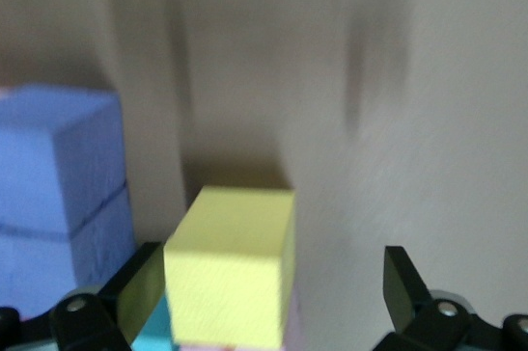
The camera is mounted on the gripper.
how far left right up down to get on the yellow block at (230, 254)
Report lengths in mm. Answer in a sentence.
The planar move that aligns the end effector with the yellow block at (230, 254) is 22 mm to the left and 0 mm up.
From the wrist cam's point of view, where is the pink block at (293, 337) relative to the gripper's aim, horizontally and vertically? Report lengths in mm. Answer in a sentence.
Pointing the fingers straight at the pink block at (293, 337) calls for a shift of 7 mm to the right and 106 mm down.
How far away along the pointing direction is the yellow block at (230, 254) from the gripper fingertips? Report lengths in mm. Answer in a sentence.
Only counting the approach direction, the yellow block at (230, 254) is forward of the fingertip plane by 10 mm.
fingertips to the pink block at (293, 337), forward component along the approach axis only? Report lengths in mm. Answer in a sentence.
The remaining forward travel before the fingers are even with the pink block at (293, 337) is 104 mm.
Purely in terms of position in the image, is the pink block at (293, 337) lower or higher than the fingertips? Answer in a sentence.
In the image, the pink block at (293, 337) appears lower than the fingertips.
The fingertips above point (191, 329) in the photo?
Yes.
